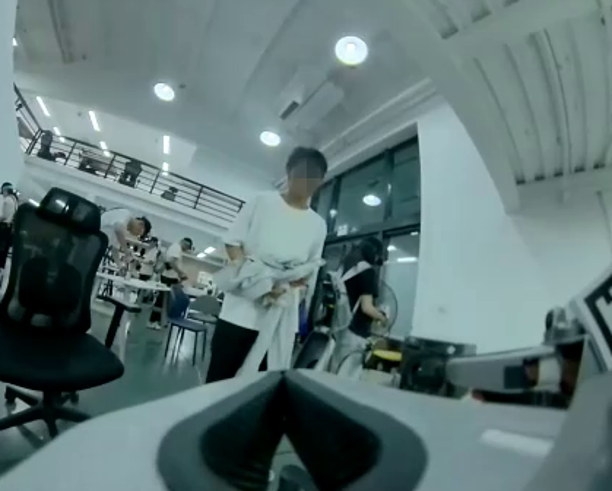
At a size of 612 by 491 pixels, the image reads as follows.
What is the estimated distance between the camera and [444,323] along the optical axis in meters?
2.414

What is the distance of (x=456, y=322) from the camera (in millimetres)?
2316

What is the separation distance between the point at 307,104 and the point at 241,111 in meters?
2.012

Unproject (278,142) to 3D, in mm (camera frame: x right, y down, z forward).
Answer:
(-657, -2622, 5323)

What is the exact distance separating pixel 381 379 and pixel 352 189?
13.866 ft

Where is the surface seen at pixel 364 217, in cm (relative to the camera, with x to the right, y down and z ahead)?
(121.9, -59.7, 458.6)

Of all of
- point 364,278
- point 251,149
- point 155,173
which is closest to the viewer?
point 364,278

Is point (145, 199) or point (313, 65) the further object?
point (145, 199)

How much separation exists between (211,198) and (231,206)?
0.635 meters

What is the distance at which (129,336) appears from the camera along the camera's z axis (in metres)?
2.031

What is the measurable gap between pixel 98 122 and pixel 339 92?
6.758 m

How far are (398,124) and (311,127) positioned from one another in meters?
2.253

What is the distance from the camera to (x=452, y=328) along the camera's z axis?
2.329 metres

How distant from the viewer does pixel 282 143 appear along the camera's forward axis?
19.504 ft

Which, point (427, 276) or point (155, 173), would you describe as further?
point (155, 173)

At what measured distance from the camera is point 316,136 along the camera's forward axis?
5634mm

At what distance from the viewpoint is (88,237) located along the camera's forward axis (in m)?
0.846

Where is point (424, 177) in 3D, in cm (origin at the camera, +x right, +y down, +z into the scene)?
(187.0, -107.7, 328.4)

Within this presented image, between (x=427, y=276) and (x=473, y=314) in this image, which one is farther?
(x=427, y=276)

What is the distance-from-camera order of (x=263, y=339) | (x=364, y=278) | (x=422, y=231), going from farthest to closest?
(x=422, y=231) > (x=364, y=278) > (x=263, y=339)

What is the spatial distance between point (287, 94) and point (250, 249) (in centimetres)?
450.3

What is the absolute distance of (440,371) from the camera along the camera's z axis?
1615 mm

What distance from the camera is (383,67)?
12.164 ft
